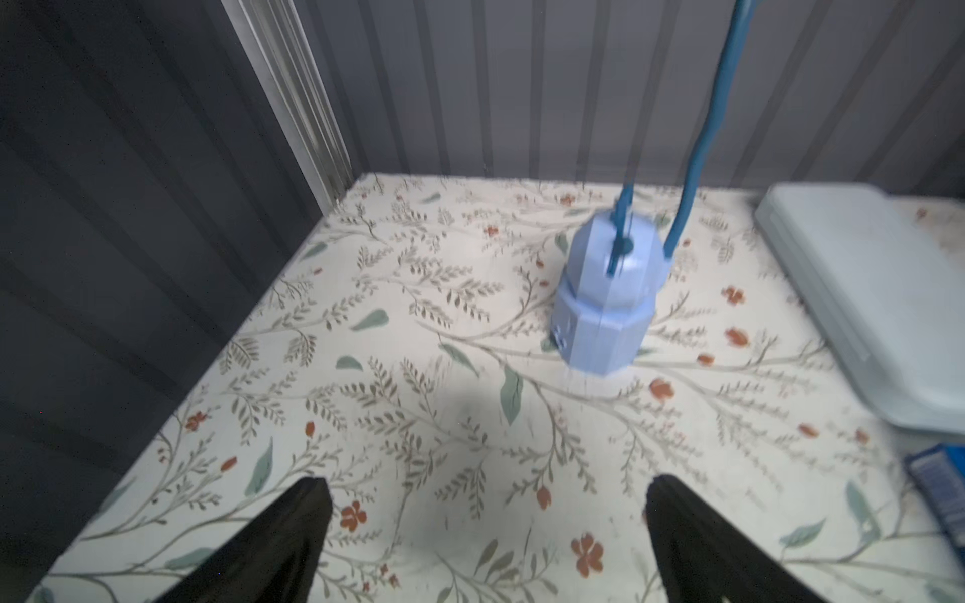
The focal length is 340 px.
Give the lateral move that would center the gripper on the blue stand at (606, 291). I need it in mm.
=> 67 to the right
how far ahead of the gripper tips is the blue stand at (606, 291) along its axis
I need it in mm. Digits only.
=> 101
